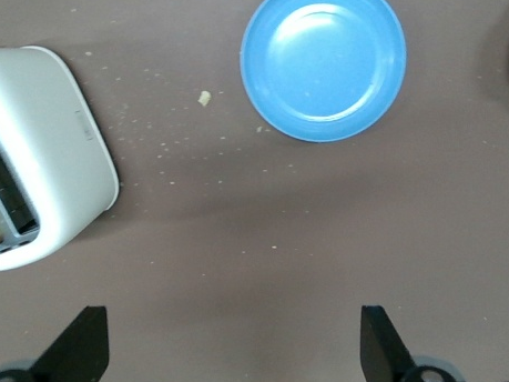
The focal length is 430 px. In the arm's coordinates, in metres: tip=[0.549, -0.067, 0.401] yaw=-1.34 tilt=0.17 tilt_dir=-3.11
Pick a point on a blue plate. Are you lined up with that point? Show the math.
Blue plate: at (322, 53)
Going straight down, the gripper lands at: (265, 123)
Error right in the picture ≈ 0.071 m
Error up in the picture ≈ 0.083 m
Picture right, in the arm's axes = (cos(yaw), sin(yaw)) = (cos(-1.34), sin(-1.34)) = (0.229, -0.973)
Picture up, in the arm's axes = (-sin(yaw), cos(yaw)) = (0.973, 0.229)
Move = error right * picture right + error up * picture up = 0.071 * (0.229, -0.973) + 0.083 * (0.973, 0.229) = (0.097, -0.050) m
Goal = tip + move = (0.549, -0.067) + (0.097, -0.050) = (0.646, -0.117) m
Length of the move = sqrt(0.097^2 + (-0.050)^2) = 0.109 m
Lined up (within 0.02 m)? 0.109 >= 0.02, so no
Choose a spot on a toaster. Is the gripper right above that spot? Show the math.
Toaster: at (11, 103)
Going straight down, the gripper lands at: (265, 123)
Error right in the picture ≈ -0.240 m
Error up in the picture ≈ 0.047 m
Picture right, in the arm's axes = (cos(yaw), sin(yaw)) = (cos(-1.34), sin(-1.34)) = (0.229, -0.973)
Picture up, in the arm's axes = (-sin(yaw), cos(yaw)) = (0.973, 0.229)
Move = error right * picture right + error up * picture up = -0.240 * (0.229, -0.973) + 0.047 * (0.973, 0.229) = (-0.009, 0.244) m
Goal = tip + move = (0.549, -0.067) + (-0.009, 0.244) = (0.540, 0.177) m
Length of the move = sqrt((-0.009)^2 + 0.244^2) = 0.244 m
Lined up (within 0.02 m)? 0.244 >= 0.02, so no
